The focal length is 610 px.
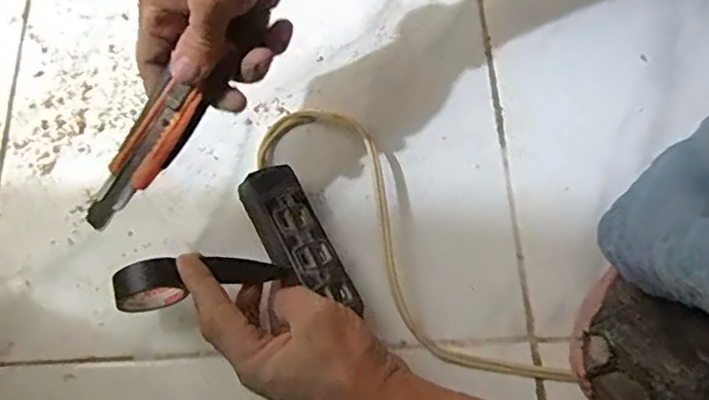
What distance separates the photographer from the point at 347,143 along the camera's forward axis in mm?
488

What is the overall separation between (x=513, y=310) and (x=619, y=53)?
0.809 feet

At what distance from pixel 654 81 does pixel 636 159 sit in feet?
0.26

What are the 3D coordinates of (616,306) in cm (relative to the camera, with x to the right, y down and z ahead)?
(17.5, 7.1, 40.6)

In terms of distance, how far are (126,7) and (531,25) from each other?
1.174 feet

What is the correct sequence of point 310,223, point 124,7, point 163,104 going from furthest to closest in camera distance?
point 124,7
point 310,223
point 163,104

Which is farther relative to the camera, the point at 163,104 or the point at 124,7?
the point at 124,7

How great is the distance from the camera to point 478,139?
0.49 meters

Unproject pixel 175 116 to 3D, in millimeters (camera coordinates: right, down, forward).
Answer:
(-112, -52, 381)

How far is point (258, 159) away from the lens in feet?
1.59

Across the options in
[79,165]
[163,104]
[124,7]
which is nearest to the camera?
[163,104]

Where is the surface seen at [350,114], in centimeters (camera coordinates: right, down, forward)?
(-0.4, -7.0, 49.9)

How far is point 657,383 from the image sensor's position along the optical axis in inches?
14.80

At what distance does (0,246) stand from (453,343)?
350mm

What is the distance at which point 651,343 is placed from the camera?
38.6 cm

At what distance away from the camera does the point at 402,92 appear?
50.8 cm

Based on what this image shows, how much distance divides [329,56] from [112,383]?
30.8 cm

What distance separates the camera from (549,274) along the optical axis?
44.9 cm

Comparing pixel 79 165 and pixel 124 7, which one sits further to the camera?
pixel 124 7

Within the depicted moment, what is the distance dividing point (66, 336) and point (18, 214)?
0.352 ft

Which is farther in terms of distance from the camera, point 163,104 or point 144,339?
point 144,339

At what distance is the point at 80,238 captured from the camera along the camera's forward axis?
0.46 metres

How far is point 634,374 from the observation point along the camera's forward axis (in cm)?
38.0
